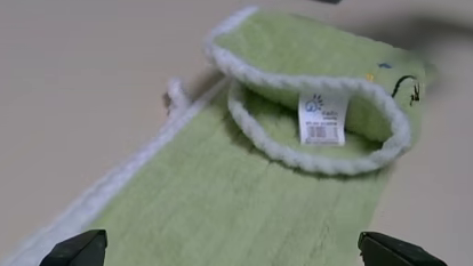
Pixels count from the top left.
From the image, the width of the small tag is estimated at 2.5 cm.
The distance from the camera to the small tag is 23.7 cm.
